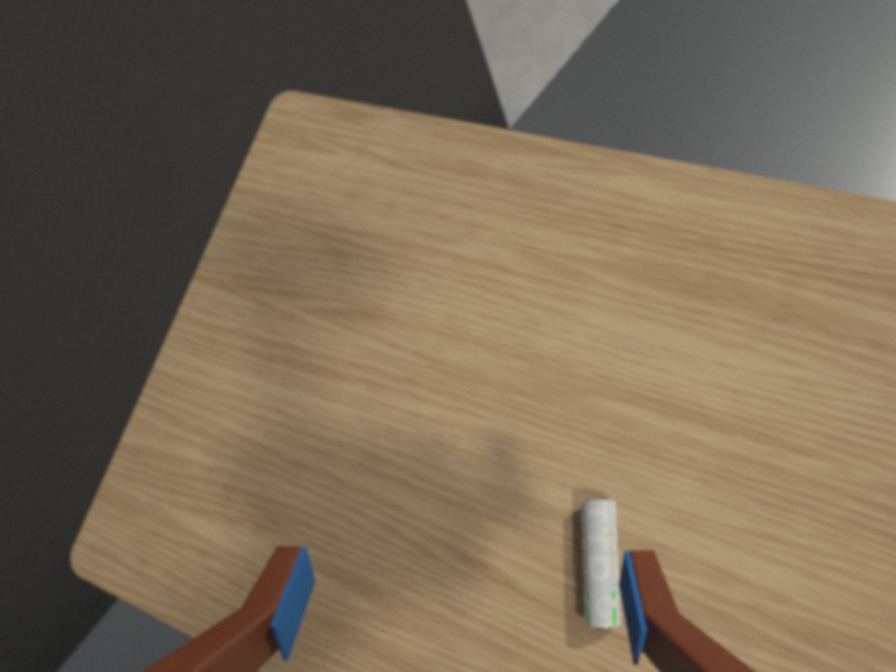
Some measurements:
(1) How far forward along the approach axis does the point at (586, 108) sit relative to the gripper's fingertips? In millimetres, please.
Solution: 229 millimetres.
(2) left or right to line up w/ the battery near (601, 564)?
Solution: Right.
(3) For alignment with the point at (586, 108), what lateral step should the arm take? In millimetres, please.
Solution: Right by 49 millimetres.
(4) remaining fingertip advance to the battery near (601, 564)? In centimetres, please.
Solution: 5.8 centimetres.
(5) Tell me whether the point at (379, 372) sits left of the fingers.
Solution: Yes.
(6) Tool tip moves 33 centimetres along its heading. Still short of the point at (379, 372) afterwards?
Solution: No.
